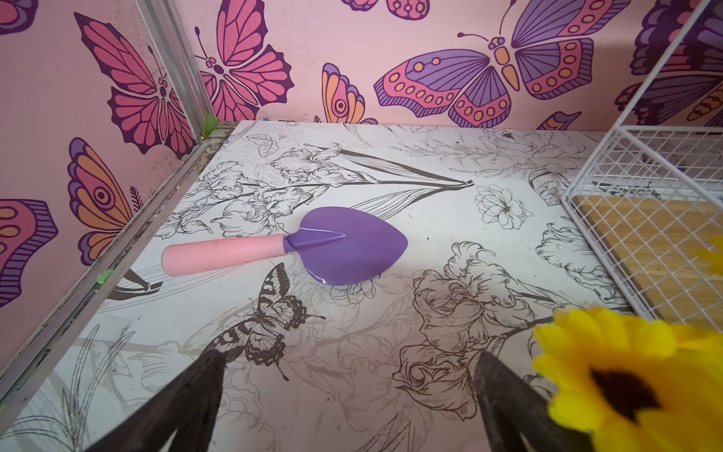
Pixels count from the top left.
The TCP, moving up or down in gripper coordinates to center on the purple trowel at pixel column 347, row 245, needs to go 3 centimetres down.
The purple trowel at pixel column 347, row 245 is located 13 centimetres from the end effector's fingertips.
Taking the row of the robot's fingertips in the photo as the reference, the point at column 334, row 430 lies below it.
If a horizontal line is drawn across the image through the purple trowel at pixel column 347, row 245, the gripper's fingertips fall below it.
